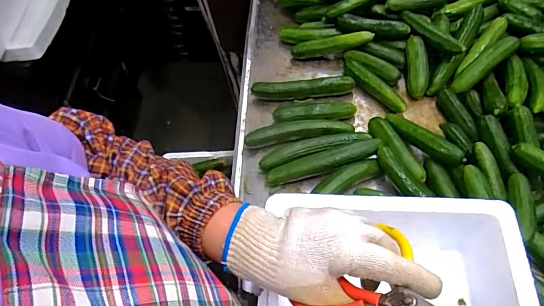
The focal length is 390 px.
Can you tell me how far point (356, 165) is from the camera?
55.0cm

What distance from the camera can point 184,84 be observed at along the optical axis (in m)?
2.050

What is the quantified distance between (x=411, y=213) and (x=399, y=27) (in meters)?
0.390

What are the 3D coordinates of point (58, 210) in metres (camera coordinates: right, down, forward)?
(-0.115, 0.032, 0.214)

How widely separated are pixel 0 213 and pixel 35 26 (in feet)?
4.258

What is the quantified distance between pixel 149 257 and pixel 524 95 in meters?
0.571

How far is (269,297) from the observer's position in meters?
0.367

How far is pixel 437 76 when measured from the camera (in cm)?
63.1

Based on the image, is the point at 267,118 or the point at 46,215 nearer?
the point at 46,215

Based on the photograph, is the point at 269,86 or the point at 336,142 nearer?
the point at 336,142

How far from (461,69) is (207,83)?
152.3 centimetres

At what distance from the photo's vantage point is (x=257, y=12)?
0.829 m

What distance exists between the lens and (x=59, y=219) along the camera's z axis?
21.1 cm

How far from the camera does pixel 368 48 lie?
688 millimetres

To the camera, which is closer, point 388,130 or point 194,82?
point 388,130

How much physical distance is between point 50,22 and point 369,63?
106.4 centimetres

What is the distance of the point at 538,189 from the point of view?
0.528m

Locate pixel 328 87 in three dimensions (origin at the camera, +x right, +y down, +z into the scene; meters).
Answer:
(0.097, -0.108, 0.656)

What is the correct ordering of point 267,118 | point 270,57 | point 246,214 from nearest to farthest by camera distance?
point 246,214, point 267,118, point 270,57

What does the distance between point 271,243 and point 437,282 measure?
131 millimetres

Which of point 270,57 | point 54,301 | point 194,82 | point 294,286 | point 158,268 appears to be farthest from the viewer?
point 194,82

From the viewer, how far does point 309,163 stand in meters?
0.564

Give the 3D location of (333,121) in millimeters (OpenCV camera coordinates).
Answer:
(100, -48, 615)
